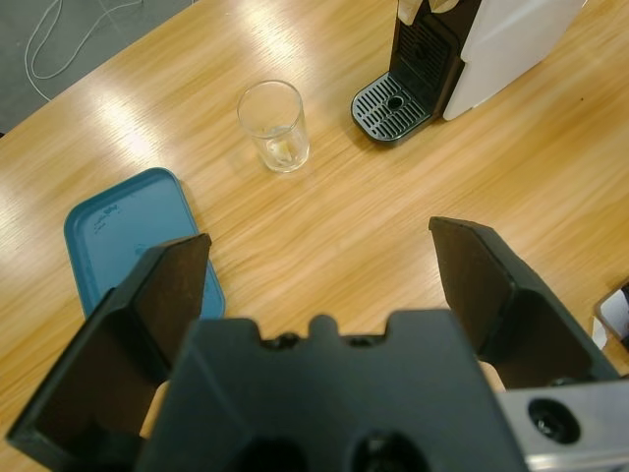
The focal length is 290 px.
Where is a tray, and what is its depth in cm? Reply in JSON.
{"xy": [127, 241], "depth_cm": 38.7}
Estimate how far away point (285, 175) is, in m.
0.387
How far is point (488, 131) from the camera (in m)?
0.371
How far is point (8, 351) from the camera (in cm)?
37.5
